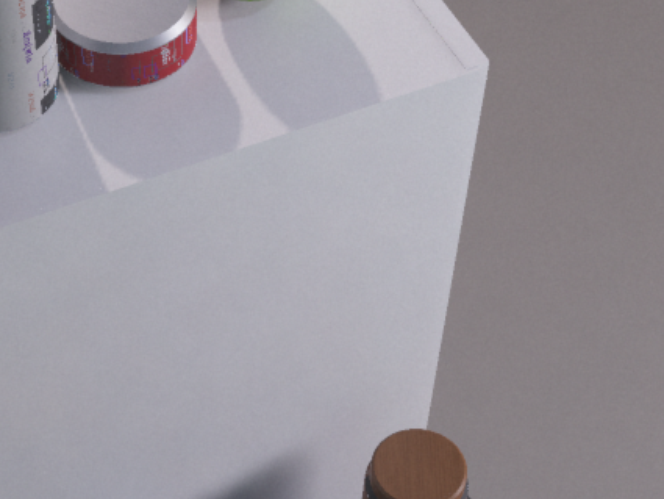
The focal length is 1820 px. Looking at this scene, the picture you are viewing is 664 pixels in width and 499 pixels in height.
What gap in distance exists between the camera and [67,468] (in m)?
1.15

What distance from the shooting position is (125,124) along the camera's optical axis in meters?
1.01

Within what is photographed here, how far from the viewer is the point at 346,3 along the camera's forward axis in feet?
3.56

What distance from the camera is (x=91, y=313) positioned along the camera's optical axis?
41.25 inches

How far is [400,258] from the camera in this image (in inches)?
45.59

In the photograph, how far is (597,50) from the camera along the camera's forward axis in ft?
9.16

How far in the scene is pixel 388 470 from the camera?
1.23m

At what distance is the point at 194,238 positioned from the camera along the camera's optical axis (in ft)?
3.42

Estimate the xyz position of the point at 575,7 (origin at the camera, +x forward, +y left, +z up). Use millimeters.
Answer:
(2853, -377, 375)

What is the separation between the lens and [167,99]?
1.03 metres
